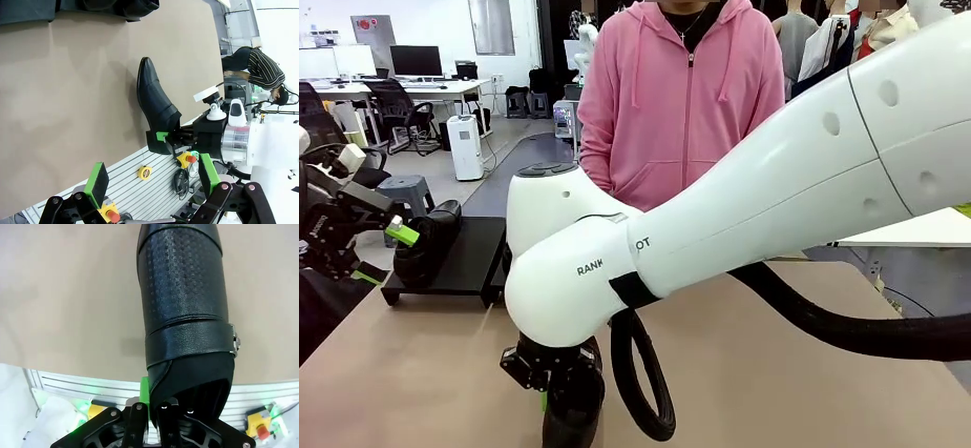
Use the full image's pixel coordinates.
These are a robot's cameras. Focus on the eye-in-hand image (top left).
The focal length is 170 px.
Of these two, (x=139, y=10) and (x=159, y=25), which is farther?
(x=159, y=25)

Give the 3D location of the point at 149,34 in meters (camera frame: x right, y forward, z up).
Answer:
(-0.002, 0.506, 0.259)

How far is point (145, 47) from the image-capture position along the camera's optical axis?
1.637 ft

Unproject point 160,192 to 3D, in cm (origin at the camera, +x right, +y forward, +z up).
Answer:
(5.2, 81.6, -40.2)

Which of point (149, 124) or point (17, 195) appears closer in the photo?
point (17, 195)

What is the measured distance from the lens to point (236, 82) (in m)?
2.260

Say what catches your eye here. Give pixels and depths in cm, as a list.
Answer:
- held shoe [156, 110]: 41.9 cm

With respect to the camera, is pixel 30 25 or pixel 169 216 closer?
pixel 30 25

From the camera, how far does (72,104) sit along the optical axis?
1.175ft

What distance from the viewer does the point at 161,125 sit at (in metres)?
0.422

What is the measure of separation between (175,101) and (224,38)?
3422 millimetres

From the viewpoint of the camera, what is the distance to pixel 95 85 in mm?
395

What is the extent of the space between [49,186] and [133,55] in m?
0.412

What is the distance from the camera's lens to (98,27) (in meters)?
0.381

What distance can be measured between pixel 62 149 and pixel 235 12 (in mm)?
4073

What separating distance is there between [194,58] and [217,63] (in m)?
0.258

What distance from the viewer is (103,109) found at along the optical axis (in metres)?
0.417

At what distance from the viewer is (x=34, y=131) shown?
29.6 cm
